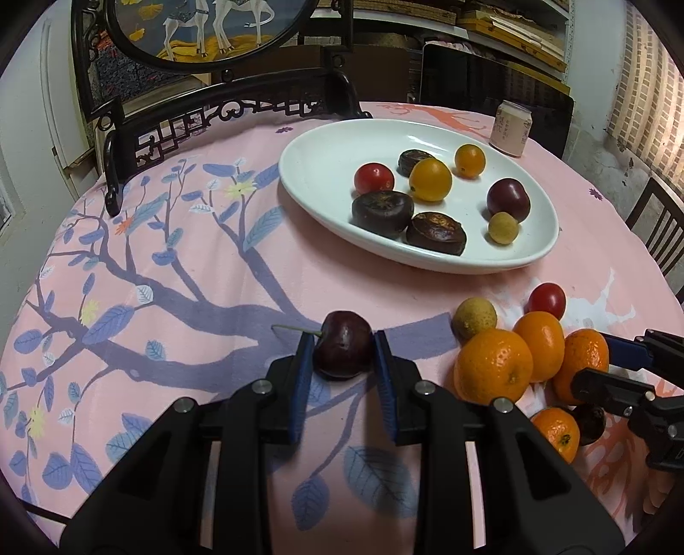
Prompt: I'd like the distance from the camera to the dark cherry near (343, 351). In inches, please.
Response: 4.3 in

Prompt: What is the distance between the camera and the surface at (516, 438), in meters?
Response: 0.050 m

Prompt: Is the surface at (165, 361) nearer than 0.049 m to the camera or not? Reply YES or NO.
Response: NO

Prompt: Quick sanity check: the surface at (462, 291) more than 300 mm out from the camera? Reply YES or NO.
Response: NO

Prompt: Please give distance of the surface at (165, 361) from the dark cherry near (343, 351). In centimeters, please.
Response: 10.3 cm

